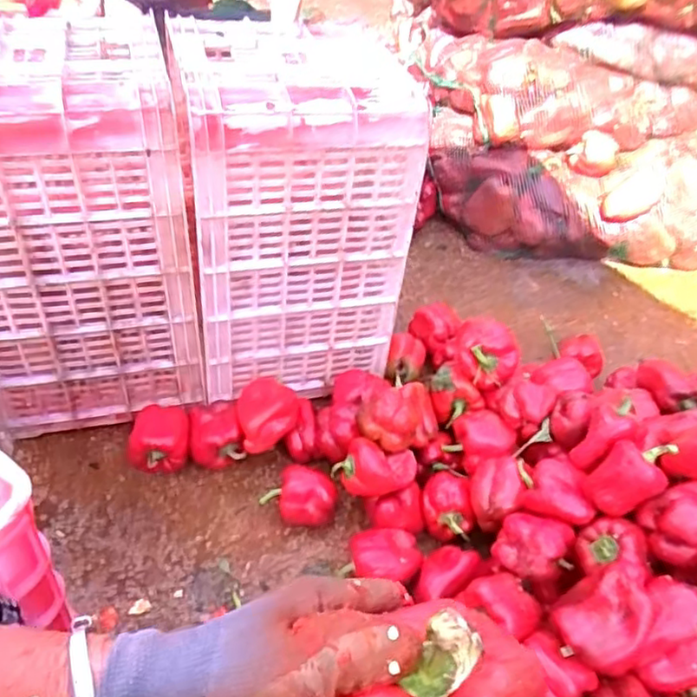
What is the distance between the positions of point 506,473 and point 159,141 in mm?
581

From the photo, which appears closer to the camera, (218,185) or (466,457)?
(218,185)

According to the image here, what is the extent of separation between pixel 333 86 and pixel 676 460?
60.6 cm

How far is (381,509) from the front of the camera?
855 millimetres

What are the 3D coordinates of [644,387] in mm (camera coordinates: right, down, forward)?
(476, 63, 1024)

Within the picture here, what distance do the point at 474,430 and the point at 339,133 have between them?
435 mm

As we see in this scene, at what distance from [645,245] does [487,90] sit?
0.476m

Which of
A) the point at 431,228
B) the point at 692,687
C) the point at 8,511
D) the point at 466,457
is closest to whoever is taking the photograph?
the point at 8,511

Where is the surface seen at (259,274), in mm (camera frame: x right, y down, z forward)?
(-121, -101, 868)

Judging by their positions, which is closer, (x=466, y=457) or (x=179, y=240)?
(x=179, y=240)

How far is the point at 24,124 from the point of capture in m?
0.669

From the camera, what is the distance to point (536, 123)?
1.354 metres

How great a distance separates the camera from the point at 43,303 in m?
0.815

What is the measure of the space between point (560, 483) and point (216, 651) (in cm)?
60.2

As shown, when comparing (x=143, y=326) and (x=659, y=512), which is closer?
(x=659, y=512)

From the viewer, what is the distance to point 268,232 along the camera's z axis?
0.825 metres

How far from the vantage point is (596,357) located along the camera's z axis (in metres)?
1.124

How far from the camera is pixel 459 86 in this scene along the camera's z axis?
4.695 feet

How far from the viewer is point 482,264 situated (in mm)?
1430

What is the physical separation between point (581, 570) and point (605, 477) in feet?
0.367

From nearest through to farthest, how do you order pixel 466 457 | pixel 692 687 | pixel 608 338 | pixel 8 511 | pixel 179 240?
pixel 8 511, pixel 692 687, pixel 179 240, pixel 466 457, pixel 608 338

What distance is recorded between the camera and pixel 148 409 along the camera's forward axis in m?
0.964

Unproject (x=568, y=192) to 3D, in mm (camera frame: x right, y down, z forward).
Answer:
(473, -337, 1376)
